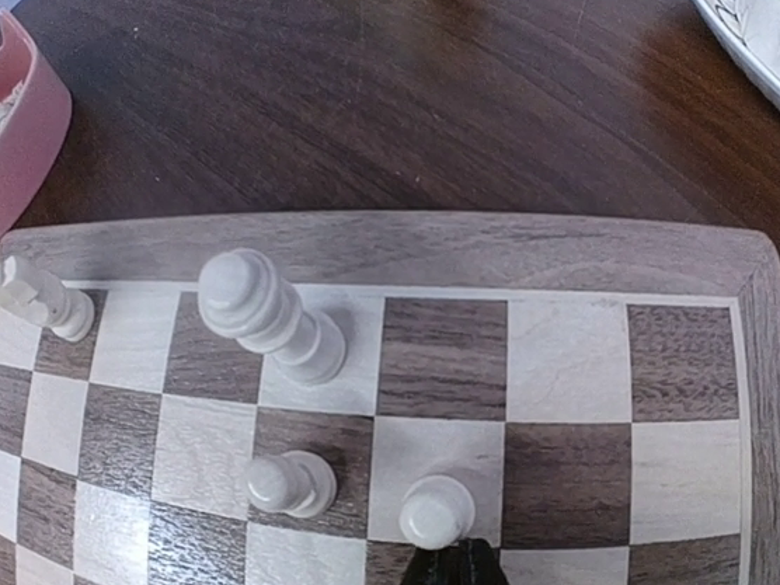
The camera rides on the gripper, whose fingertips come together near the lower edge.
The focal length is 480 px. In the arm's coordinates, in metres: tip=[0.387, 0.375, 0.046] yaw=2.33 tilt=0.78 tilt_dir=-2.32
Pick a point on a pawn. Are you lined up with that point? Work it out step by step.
Pawn: at (295, 484)
Where the gripper would land if it went straight down: (452, 560)
Gap right in the image ~ -0.029 m
Gap up in the image ~ 0.016 m
Image right, in the arm's axes = (cos(yaw), sin(yaw)) = (cos(2.33), sin(2.33)) = (-0.688, 0.725)
Image up, in the arm's axes = (-sin(yaw), cos(yaw)) = (-0.725, -0.688)
Move = gap right * image right + gap up * image up = -0.029 * (-0.688, 0.725) + 0.016 * (-0.725, -0.688) = (0.008, -0.032) m
Goal = tip + move = (0.387, 0.375) + (0.008, -0.032) = (0.395, 0.343) m
Distance to move = sqrt(0.008**2 + (-0.032)**2) = 0.033 m
Lined up (within 0.02 m)? 0.033 >= 0.02, so no
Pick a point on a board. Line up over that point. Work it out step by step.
Board: at (608, 415)
Where the gripper would land if it went straight down: (452, 560)
Gap right in the image ~ 0.037 m
Gap up in the image ~ 0.031 m
Image right, in the arm's axes = (cos(yaw), sin(yaw)) = (cos(2.33), sin(2.33)) = (-0.688, 0.725)
Image up, in the arm's axes = (-sin(yaw), cos(yaw)) = (-0.725, -0.688)
Move = gap right * image right + gap up * image up = 0.037 * (-0.688, 0.725) + 0.031 * (-0.725, -0.688) = (-0.048, 0.005) m
Goal = tip + move = (0.387, 0.375) + (-0.048, 0.005) = (0.339, 0.380) m
Distance to move = sqrt((-0.048)**2 + 0.005**2) = 0.048 m
Lined up already (within 0.02 m)? 0.048 >= 0.02, so no
